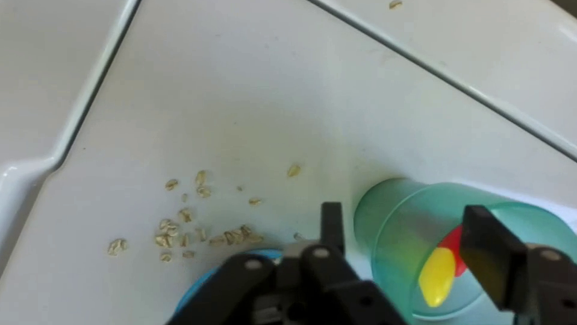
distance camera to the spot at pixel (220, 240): 314 mm
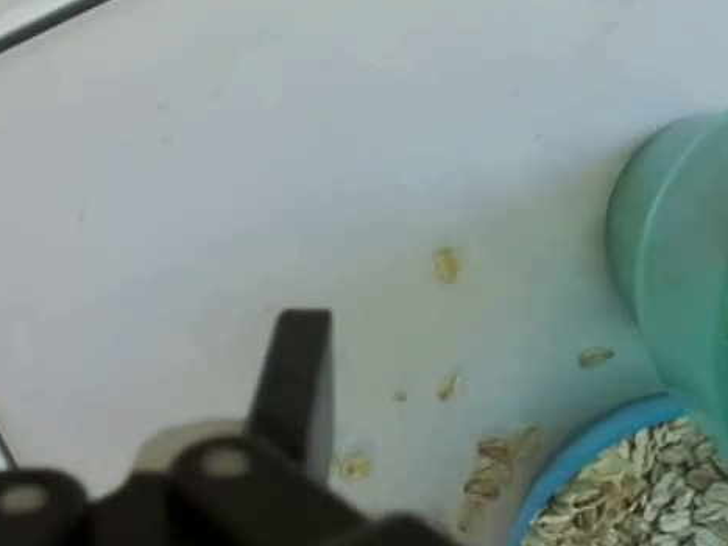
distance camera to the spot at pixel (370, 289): 324 mm
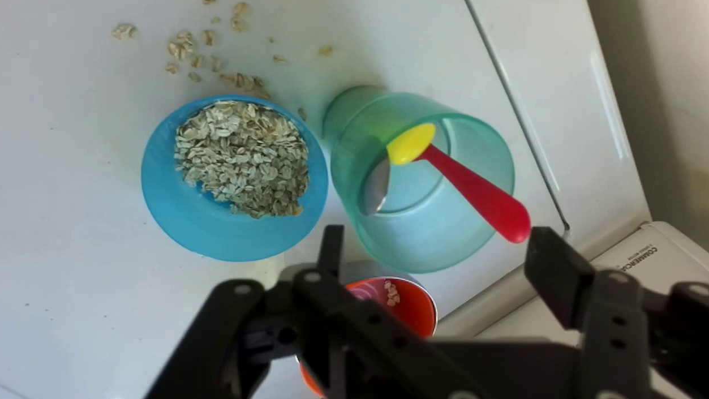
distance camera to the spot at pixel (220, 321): 99 mm
